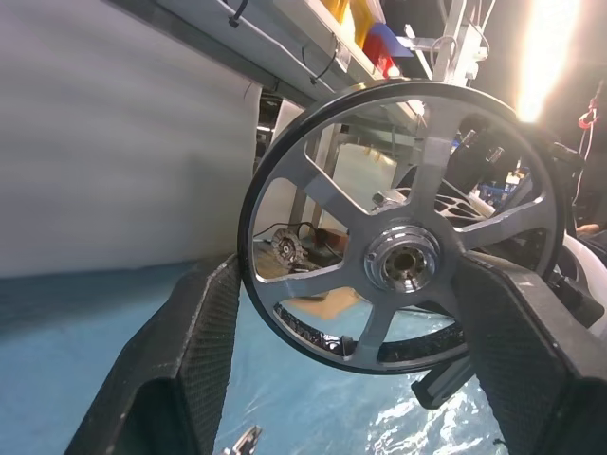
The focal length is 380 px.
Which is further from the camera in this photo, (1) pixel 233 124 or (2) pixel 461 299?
(1) pixel 233 124

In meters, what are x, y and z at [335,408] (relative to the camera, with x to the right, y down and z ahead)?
(0.030, 0.190, 0.398)

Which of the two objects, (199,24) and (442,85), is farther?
(199,24)

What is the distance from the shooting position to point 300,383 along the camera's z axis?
432 mm

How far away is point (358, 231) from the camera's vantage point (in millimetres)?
100

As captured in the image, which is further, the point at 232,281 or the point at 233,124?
the point at 233,124

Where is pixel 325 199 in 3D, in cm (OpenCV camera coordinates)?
(0.5, -0.8, 9.6)

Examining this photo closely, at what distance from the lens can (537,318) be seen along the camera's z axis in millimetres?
65

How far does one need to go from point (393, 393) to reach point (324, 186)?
1.380ft

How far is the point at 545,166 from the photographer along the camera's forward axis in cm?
9.3

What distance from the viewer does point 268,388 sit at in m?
0.411

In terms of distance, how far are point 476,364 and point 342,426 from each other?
32.9 centimetres

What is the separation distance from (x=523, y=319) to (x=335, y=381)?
414 millimetres

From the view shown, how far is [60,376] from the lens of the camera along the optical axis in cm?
35.8

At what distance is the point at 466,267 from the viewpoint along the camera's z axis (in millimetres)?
89

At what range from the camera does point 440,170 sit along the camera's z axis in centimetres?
9.4

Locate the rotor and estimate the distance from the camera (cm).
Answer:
(404, 256), 10.0 cm

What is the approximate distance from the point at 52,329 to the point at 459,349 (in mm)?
475
